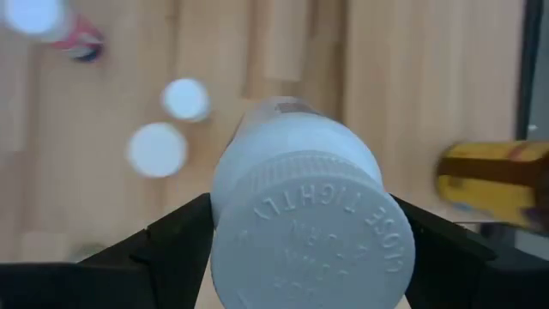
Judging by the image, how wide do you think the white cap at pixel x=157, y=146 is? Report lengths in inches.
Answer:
roughly 1.8 inches
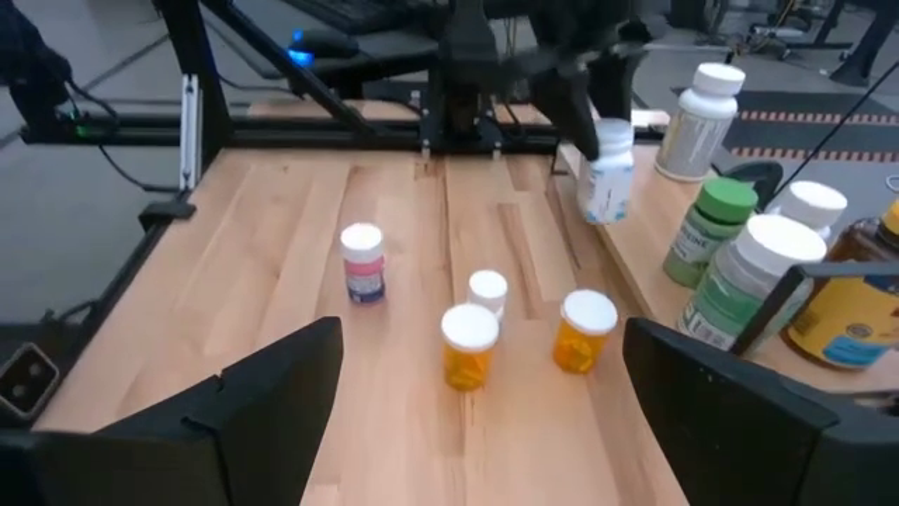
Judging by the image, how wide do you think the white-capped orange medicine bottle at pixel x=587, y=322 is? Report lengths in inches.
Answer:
roughly 1.5 inches
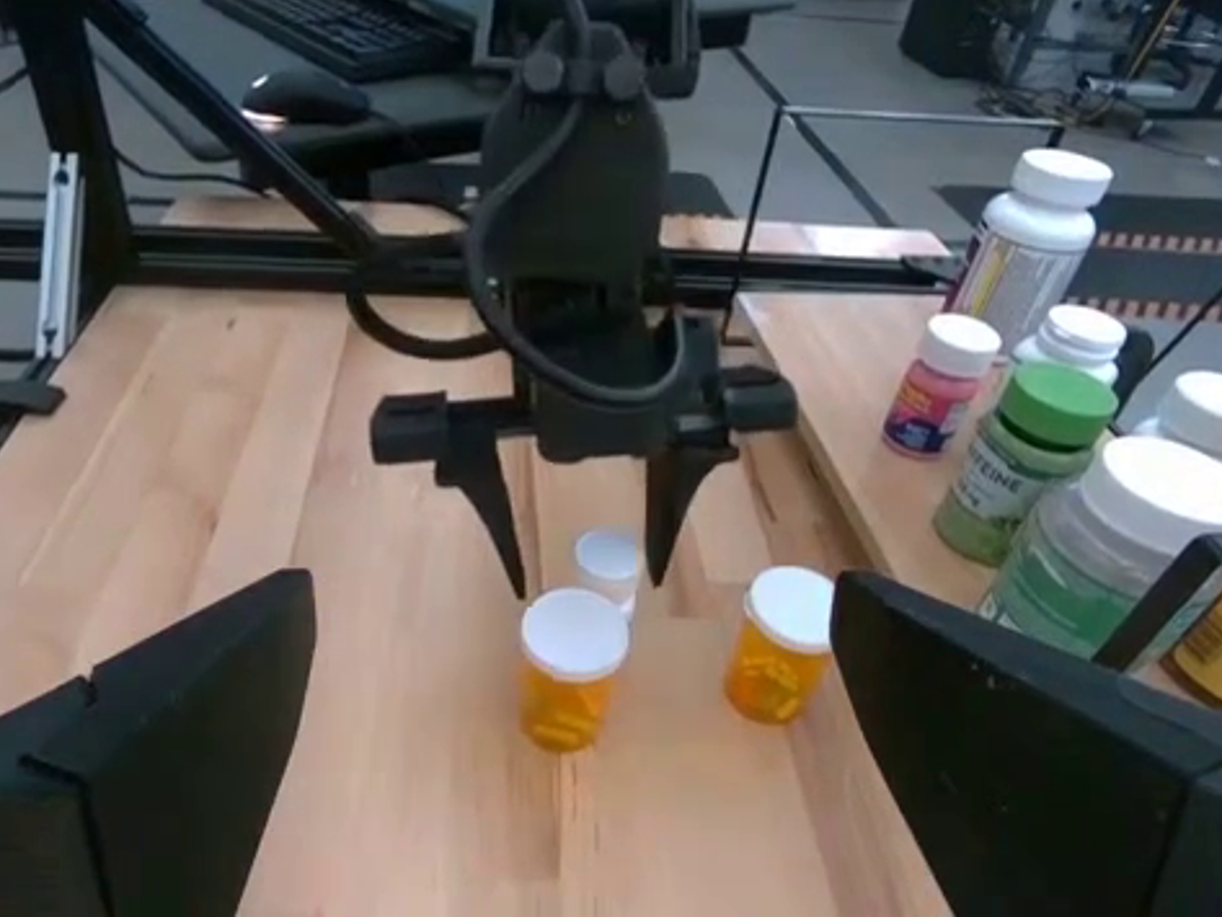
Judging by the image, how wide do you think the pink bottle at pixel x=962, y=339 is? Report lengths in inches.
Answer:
roughly 1.4 inches
